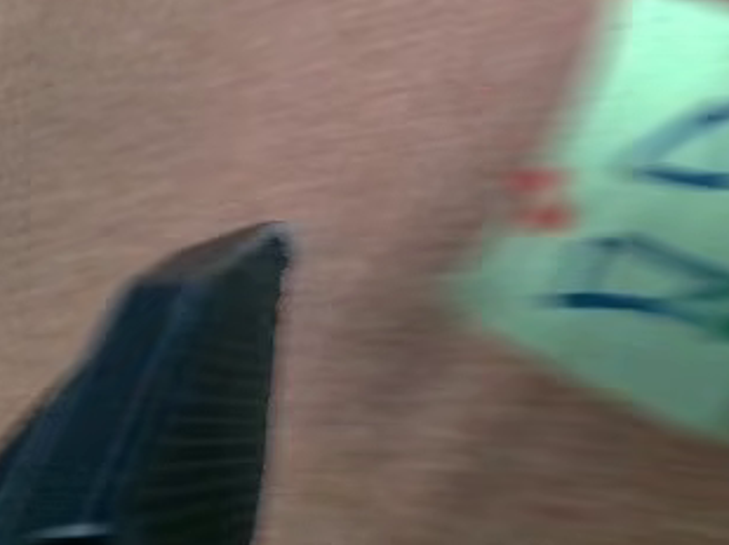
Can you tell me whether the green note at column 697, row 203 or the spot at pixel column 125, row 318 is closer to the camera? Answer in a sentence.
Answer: When the green note at column 697, row 203 and the spot at pixel column 125, row 318 are compared by distance to the camera, the closer is the spot at pixel column 125, row 318.
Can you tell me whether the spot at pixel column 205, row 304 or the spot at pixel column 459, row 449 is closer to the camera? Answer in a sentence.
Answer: When the spot at pixel column 205, row 304 and the spot at pixel column 459, row 449 are compared by distance to the camera, the closer is the spot at pixel column 205, row 304.
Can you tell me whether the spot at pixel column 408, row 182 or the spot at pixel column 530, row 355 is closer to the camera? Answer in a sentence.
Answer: When the spot at pixel column 408, row 182 and the spot at pixel column 530, row 355 are compared by distance to the camera, the closer is the spot at pixel column 530, row 355.
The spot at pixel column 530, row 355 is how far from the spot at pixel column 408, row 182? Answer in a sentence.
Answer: The 3D distance between the spot at pixel column 408, row 182 and the spot at pixel column 530, row 355 comes to 43 millimeters.
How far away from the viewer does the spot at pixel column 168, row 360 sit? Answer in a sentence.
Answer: The distance from the camera to the spot at pixel column 168, row 360 comes out to 72 millimeters.
